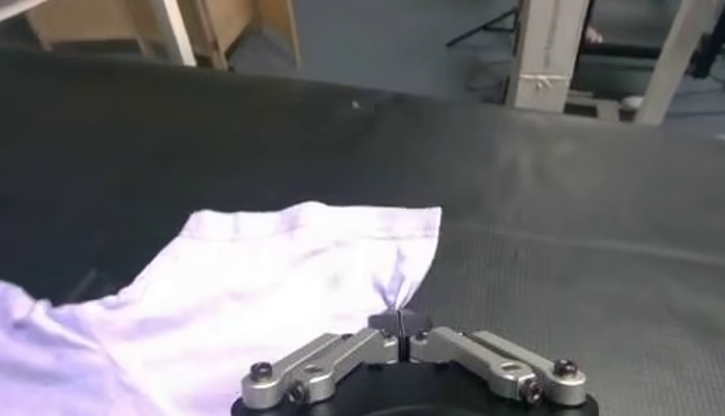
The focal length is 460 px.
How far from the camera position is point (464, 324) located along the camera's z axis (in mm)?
226

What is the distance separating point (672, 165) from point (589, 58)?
2017 mm

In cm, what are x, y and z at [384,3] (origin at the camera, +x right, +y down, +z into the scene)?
(13.0, -115.8, 261.1)

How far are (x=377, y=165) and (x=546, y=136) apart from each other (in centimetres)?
12.3

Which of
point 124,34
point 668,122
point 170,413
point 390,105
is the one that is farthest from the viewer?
point 124,34

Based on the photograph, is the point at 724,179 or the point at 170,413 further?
the point at 724,179

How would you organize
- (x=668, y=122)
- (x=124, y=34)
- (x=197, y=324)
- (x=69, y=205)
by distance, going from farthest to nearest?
(x=124, y=34) > (x=668, y=122) > (x=69, y=205) > (x=197, y=324)

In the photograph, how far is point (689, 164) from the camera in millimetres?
295

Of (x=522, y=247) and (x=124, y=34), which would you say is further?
(x=124, y=34)

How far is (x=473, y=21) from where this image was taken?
2.364m

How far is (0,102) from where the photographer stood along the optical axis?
0.413 meters

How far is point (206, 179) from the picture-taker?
318 mm

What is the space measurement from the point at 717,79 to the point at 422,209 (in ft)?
7.082

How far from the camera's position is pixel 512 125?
1.110 ft

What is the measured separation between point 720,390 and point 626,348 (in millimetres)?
39

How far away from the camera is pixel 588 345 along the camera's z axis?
21.3cm

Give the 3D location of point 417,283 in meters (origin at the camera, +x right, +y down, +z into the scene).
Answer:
(0.029, 0.040, 0.244)

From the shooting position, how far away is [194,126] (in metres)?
0.365

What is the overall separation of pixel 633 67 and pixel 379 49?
1.131m

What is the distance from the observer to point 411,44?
2231mm

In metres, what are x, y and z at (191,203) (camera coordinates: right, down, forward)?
(-0.111, -0.003, 0.303)

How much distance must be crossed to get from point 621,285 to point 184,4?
80.63 inches

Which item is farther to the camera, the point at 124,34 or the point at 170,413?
the point at 124,34
